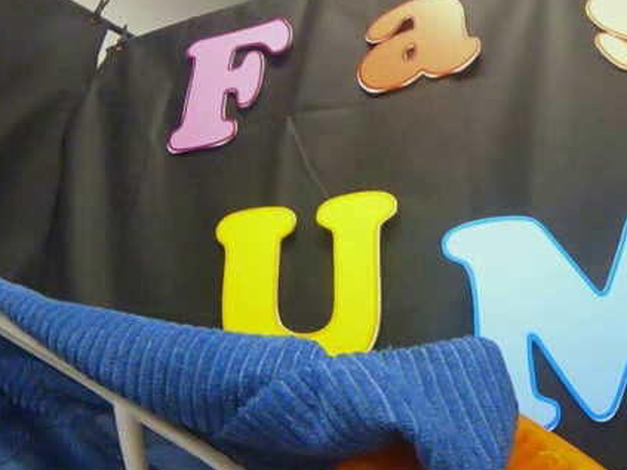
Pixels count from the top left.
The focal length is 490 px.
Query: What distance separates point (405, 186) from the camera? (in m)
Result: 0.654 meters
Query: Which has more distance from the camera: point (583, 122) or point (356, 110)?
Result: point (356, 110)
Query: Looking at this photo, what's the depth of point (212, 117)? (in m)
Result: 0.903 meters
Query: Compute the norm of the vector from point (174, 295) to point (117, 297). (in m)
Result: 0.139 meters
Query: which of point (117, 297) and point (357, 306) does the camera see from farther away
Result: point (117, 297)
